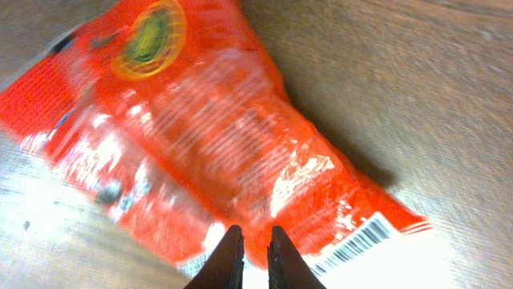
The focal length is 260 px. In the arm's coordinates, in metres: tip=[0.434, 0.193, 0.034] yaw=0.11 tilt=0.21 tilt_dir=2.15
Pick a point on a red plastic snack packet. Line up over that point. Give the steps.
Red plastic snack packet: pixel (163, 79)
Going straight down, the gripper lands at: (258, 211)
Gap right in the image ≈ -0.036 m
Gap up in the image ≈ 0.056 m
Image right, in the arm's axes = (cos(yaw), sin(yaw)) = (cos(0.11), sin(0.11)) = (0.994, 0.110)
Image up, in the arm's axes = (-sin(yaw), cos(yaw)) = (-0.110, 0.994)
Move = gap right × image right + gap up × image up = -0.036 × (0.994, 0.110) + 0.056 × (-0.110, 0.994) = (-0.042, 0.052) m
Goal = tip + move = (0.434, 0.193) + (-0.042, 0.052) = (0.392, 0.245) m
Length of the move = √((-0.042)² + 0.052²) = 0.067 m
Lined up before the move (within 0.02 m)? 0.067 ≥ 0.02, so no
